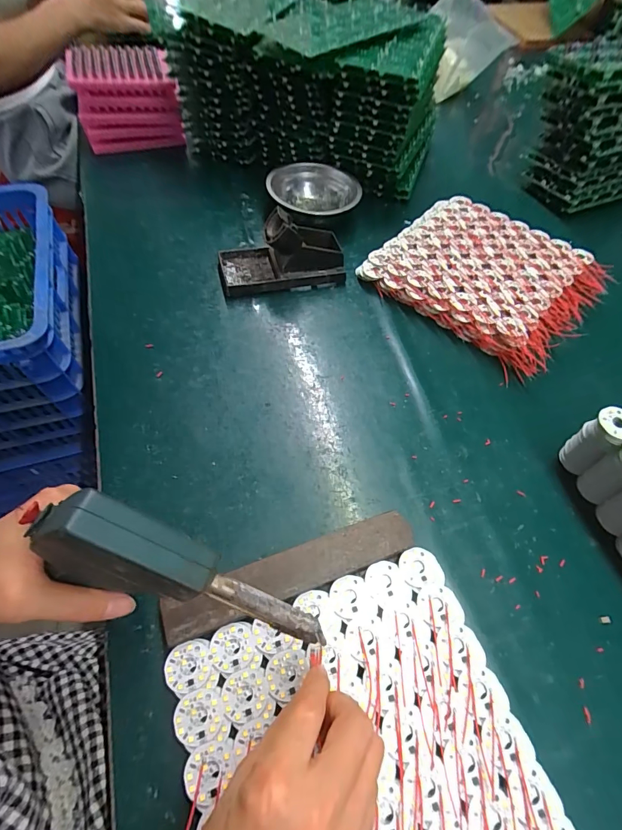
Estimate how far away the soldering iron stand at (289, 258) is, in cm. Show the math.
Endpoints: (218, 253), (343, 253)
Actual size ≈ 15.1 cm
Size in the image = 343 - 218 = 125 px
Focal length ≈ 390 px
Distance = focal length * actual size / size in the image = 390 * 15.1 / 125 = 47.1 cm
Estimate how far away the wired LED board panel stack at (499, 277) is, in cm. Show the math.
Endpoints: (413, 221), (573, 334)
Actual size ≈ 25.3 cm
Size in the image = sqrt((573 - 413)^2 + (334 - 221)^2) = 196 px
Distance = focal length * actual size / size in the image = 390 * 25.3 / 196 = 50.3 cm
